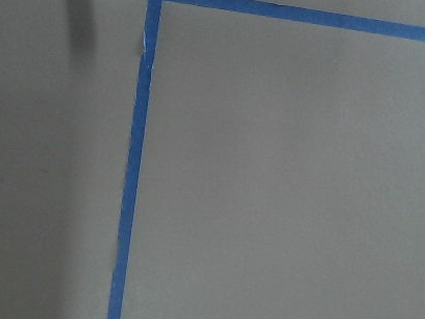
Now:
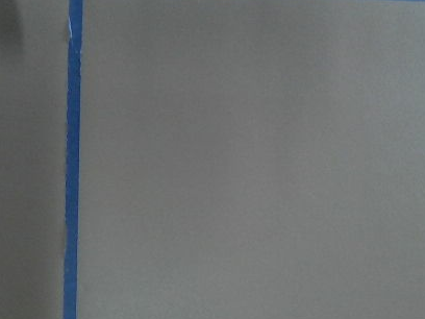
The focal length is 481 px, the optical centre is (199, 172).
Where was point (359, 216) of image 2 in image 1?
[409, 260]
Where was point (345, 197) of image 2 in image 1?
[397, 240]
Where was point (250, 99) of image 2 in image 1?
[315, 133]
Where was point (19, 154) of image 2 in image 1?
[79, 164]
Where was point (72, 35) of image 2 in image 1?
[145, 50]
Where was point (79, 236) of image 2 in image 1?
[130, 252]
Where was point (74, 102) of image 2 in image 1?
[140, 117]
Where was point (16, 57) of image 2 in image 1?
[86, 66]
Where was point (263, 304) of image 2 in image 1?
out of view
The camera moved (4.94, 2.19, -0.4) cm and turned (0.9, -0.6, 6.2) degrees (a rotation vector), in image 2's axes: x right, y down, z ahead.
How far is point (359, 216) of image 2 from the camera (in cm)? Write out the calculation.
Match in image 1: (409, 260)
Lens distortion: small
Without the rotation = (409, 260) rotated by (-0.9, 0.6, -6.2) degrees = (424, 245)
Shift in x = 424 - 359 = 65 px
Pixels from centre = 424 - 199 = 225 px
Depth = (focal length * move right - pixels from centre * move ahead) / shift = (481 * 4.94 - 225 * (-0.4)) / 65 = (2376.14 - (-90)) / 65 = 2466.14 / 65 = 37.9 cm
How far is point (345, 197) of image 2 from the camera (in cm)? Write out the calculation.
Match in image 1: (397, 240)
Lens distortion: small
Without the rotation = (397, 240) rotated by (-0.9, 0.6, -6.2) degrees = (410, 226)
Shift in x = 410 - 345 = 65 px
Pixels from centre = 410 - 199 = 211 px
Depth = (focal length * move right - pixels from centre * move ahead) / shift = (481 * 4.94 - 211 * (-0.4)) / 65 = (2376.14 - (-84.4)) / 65 = 2460.54 / 65 = 37.9 cm
